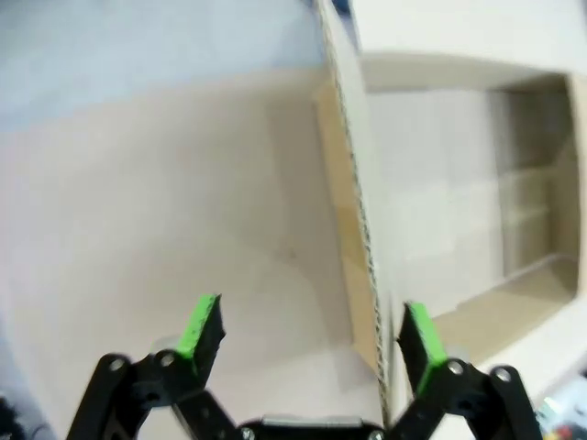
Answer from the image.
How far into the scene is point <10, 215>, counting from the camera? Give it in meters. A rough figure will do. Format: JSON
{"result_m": 0.24}

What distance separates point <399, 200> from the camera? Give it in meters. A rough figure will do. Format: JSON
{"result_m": 0.31}

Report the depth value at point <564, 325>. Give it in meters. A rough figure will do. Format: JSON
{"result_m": 0.27}

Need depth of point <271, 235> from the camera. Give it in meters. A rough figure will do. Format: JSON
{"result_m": 0.30}

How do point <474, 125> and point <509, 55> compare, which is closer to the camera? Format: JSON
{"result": "point <509, 55>"}

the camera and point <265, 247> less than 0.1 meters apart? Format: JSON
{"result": false}

